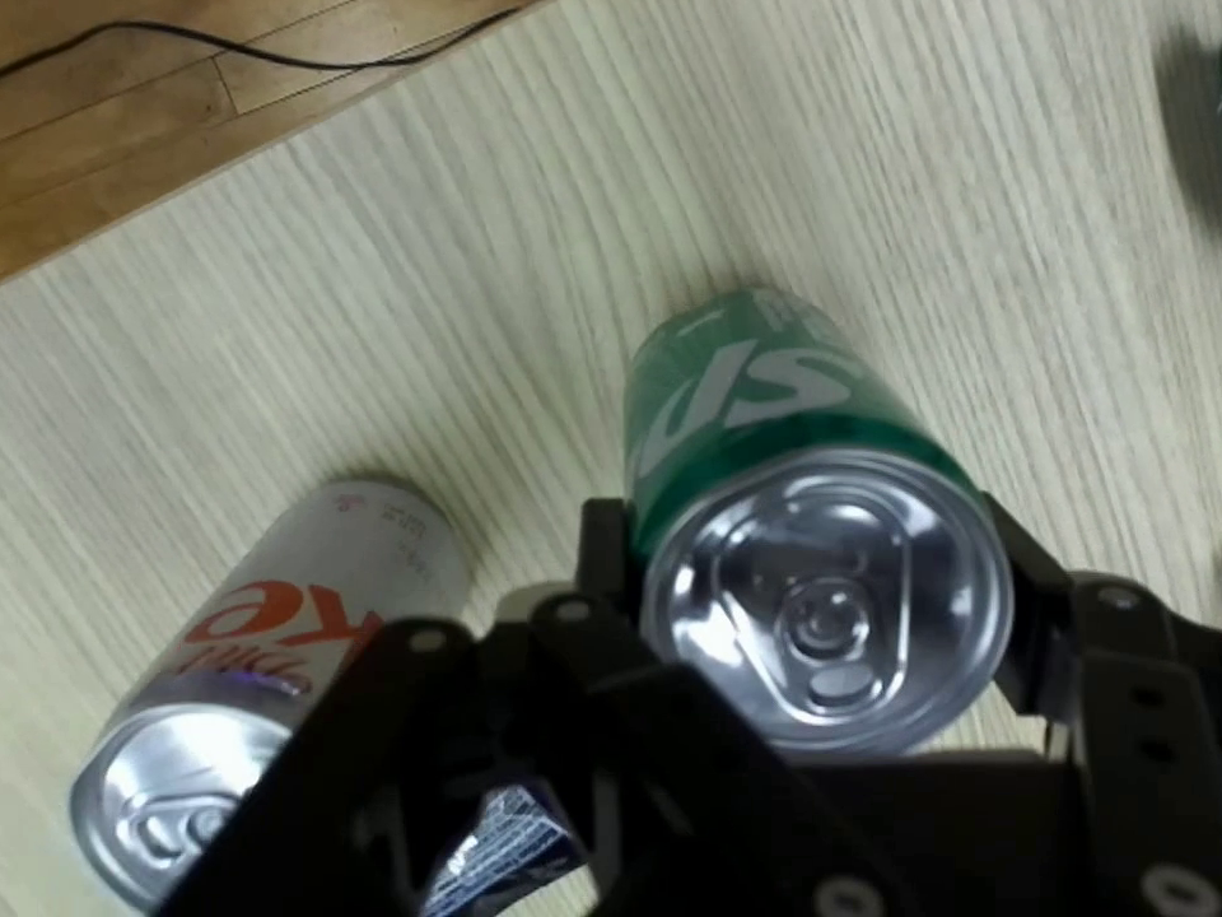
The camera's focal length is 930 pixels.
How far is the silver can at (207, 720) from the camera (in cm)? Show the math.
Real size ≈ 10.9 cm
Endpoints: (79, 845), (431, 504)
Size in pixels = sqrt((431 - 79)^2 + (845 - 504)^2) = 490 px
Distance = focal length * real size / size in pixels = 930 * 10.9 / 490 = 20.7 cm
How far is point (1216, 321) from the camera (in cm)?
23.4
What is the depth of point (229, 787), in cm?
16.4
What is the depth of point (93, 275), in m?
0.239
